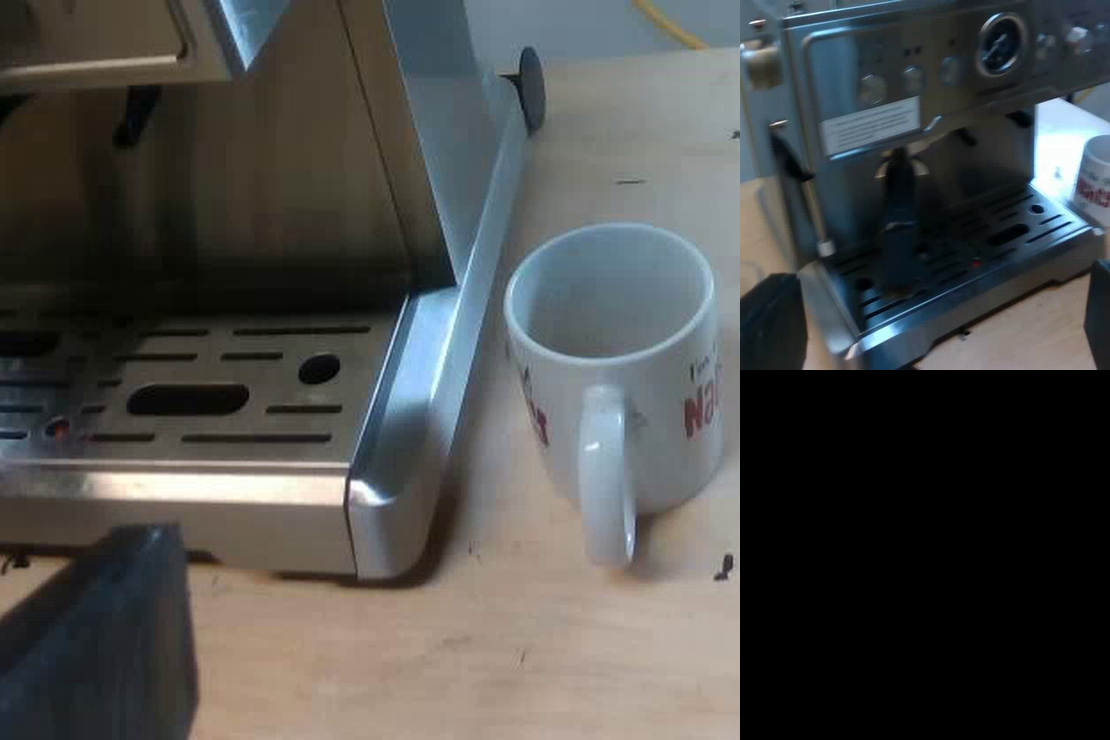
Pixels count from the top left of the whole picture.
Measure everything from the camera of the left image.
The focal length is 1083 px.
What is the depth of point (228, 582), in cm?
46.9
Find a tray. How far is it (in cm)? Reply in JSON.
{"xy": [180, 366], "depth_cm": 49.0}
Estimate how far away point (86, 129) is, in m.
0.47
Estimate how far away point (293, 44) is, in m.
0.43
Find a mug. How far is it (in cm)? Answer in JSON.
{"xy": [612, 366], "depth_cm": 39.5}
